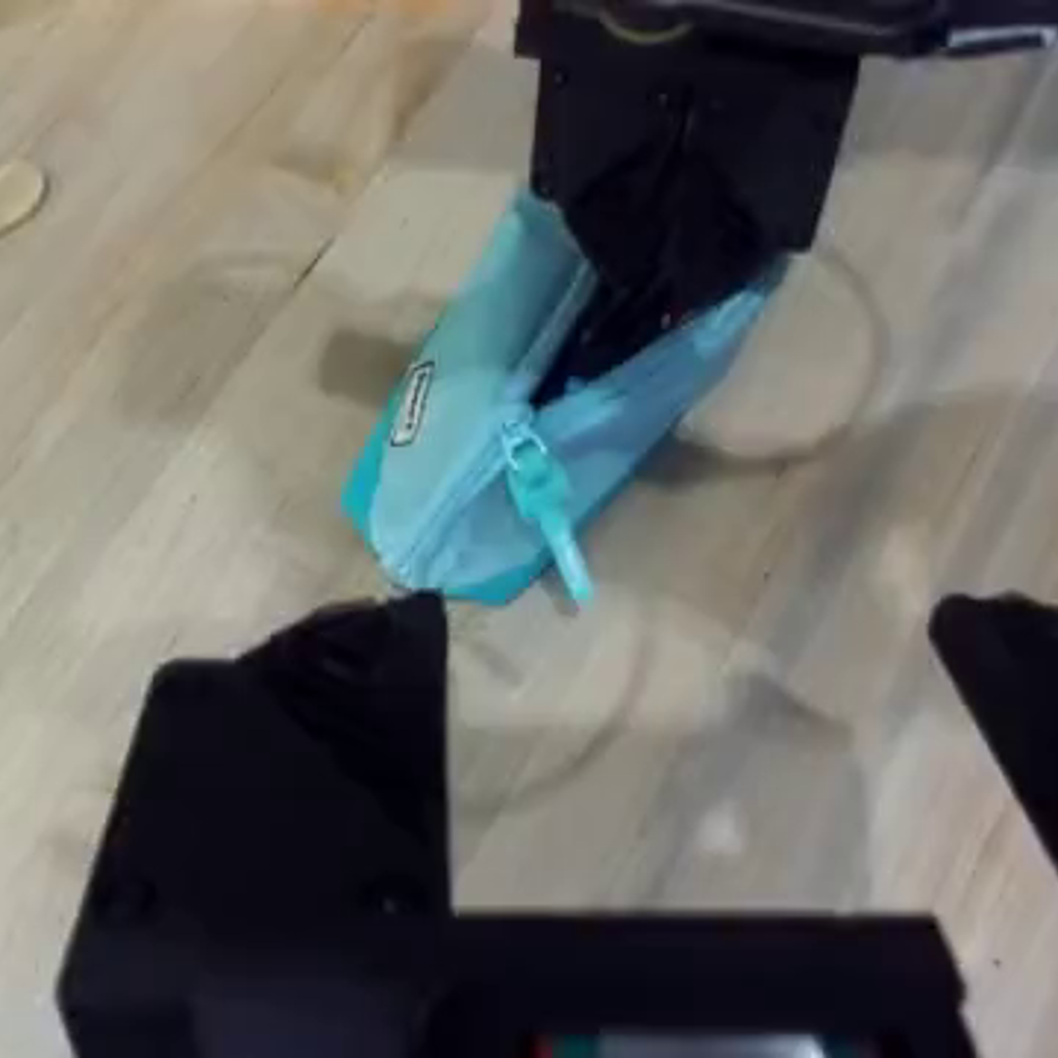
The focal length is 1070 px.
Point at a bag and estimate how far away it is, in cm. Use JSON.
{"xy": [489, 471], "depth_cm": 33.6}
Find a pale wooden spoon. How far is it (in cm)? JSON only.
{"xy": [4, 204], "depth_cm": 45.9}
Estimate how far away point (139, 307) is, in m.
0.448
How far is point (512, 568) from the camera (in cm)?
38.9
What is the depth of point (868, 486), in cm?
42.3
